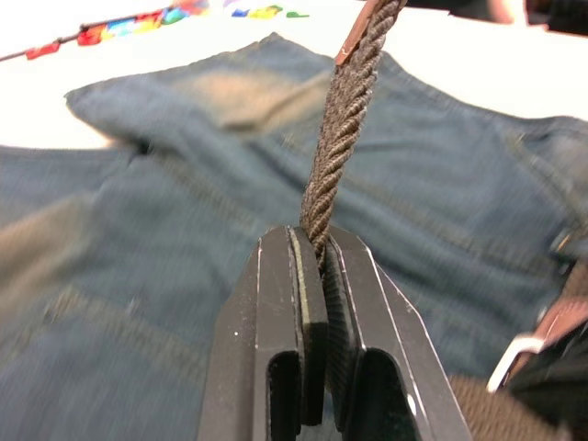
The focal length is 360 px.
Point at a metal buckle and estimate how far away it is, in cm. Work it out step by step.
Location: (525, 342)
Edge pixels: (490, 378), (535, 337)
Span in the image = √((535 - 490)² + (378 - 337)²) = 61 px
True span ≈ 2.5 cm
Depth = focal length × true span / span in the image = 360 × 2.5 / 61 = 14.8 cm
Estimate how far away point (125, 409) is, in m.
0.161
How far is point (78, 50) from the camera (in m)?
0.534
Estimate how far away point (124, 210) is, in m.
0.246
